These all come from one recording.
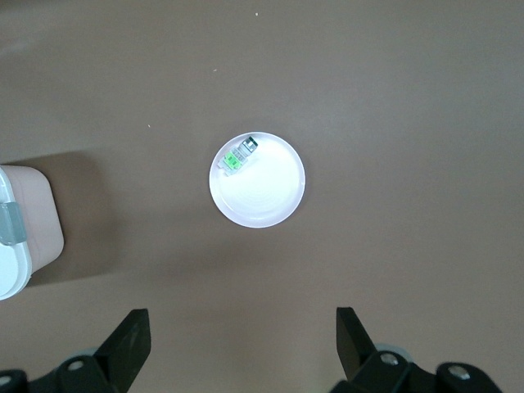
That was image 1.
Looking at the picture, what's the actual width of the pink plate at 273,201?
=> Approximately 7.4 inches.
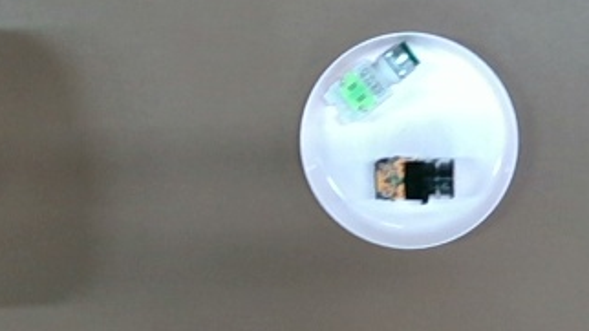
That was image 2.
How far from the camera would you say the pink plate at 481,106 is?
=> It's about 23.8 inches away.
